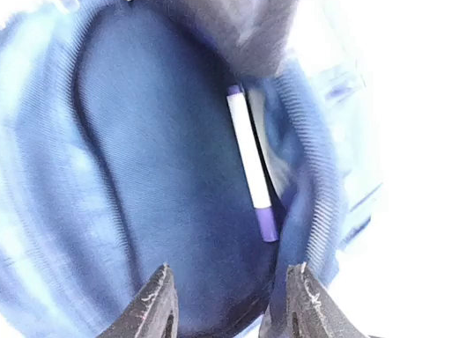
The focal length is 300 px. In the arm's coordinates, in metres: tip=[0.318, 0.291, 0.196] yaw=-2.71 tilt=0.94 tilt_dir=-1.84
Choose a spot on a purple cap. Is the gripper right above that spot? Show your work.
Purple cap: pixel (266, 224)
Spot straight below the gripper: (133, 244)
Gap right in the picture ≈ 0.104 m
Gap up in the picture ≈ 0.006 m
Picture right, in the arm's axes = (cos(yaw), sin(yaw)) = (cos(-2.71), sin(-2.71)) = (-0.908, -0.418)
Picture up, in the arm's axes = (-sin(yaw), cos(yaw)) = (0.418, -0.908)
Move = gap right × picture right + gap up × picture up = 0.104 × (-0.908, -0.418) + 0.006 × (0.418, -0.908) = (-0.092, -0.049) m
Goal = tip + move = (0.318, 0.291) + (-0.092, -0.049) = (0.226, 0.242) m
Length of the move = √((-0.092)² + (-0.049)²) = 0.104 m
Lined up (within 0.02 m)? 0.104 ≥ 0.02, so no
